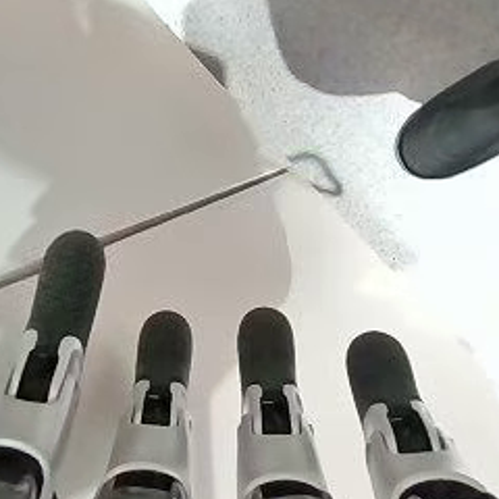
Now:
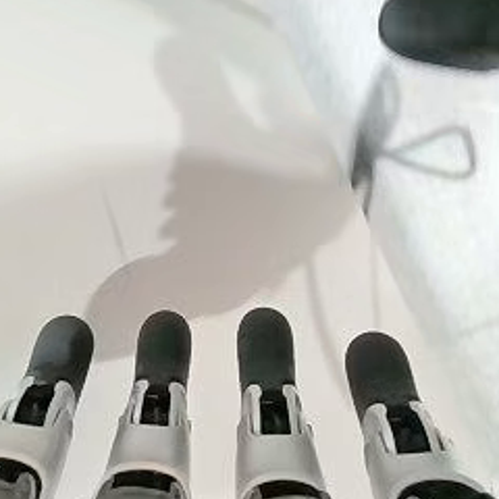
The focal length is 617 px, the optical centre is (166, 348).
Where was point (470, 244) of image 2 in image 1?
out of view
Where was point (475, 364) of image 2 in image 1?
out of view
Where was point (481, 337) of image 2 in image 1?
out of view
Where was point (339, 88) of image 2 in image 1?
[357, 200]
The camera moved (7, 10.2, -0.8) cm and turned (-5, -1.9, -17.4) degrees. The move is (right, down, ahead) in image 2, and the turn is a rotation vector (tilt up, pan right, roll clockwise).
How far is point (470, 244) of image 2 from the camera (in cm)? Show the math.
Same point in image 1: out of view, so can't triangulate
Depth ≈ 49.6 cm
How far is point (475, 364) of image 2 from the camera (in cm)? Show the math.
Same point in image 1: out of view, so can't triangulate
Depth ≈ 51.7 cm
